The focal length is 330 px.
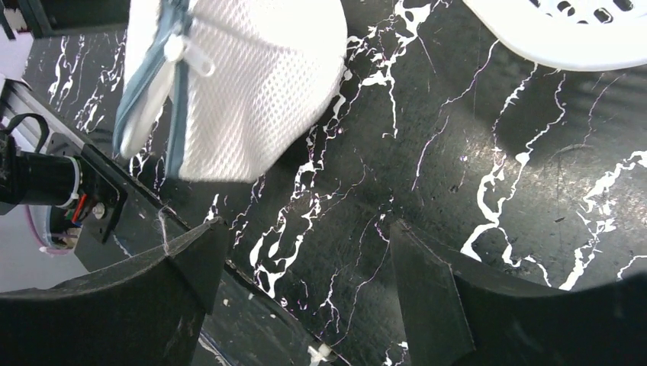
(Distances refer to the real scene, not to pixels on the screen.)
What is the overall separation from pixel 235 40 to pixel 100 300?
0.136 m

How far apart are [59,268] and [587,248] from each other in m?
0.558

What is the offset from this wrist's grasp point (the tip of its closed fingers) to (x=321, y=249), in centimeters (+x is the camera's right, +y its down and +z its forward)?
(0.6, 3.0, 10.2)

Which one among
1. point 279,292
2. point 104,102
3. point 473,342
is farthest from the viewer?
point 104,102

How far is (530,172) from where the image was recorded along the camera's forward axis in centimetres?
19.1

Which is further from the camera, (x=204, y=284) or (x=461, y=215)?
(x=461, y=215)

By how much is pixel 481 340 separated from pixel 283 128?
0.166m

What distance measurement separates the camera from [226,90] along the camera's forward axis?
0.170 m

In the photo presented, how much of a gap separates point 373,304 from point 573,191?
139mm

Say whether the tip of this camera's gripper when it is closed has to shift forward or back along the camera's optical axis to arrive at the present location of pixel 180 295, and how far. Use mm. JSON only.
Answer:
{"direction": "back", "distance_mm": 51}

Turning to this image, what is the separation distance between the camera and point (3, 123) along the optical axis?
567 millimetres

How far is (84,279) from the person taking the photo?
0.265 ft

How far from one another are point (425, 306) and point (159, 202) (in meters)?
0.327

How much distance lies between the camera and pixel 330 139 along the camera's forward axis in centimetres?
25.6

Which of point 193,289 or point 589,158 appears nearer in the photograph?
point 193,289

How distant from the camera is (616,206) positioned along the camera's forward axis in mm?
171

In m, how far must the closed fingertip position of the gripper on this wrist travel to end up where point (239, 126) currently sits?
0.073

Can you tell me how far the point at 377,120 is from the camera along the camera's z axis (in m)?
0.240

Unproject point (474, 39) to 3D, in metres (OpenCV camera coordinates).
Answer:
(0.097, -0.096, 0.213)

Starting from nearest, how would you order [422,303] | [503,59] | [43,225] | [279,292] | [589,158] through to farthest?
[422,303]
[589,158]
[503,59]
[279,292]
[43,225]

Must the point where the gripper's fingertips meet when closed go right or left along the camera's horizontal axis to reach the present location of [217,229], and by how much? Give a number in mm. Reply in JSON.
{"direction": "left", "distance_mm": 35}

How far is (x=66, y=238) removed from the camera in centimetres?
43.1

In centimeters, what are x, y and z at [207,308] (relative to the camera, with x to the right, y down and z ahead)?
(-4.3, 4.5, 12.2)

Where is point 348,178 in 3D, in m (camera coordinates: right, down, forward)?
(0.018, -0.006, 0.246)

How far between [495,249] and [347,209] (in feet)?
0.328

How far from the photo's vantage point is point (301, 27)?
0.615 feet

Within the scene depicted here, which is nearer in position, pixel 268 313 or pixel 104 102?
pixel 268 313
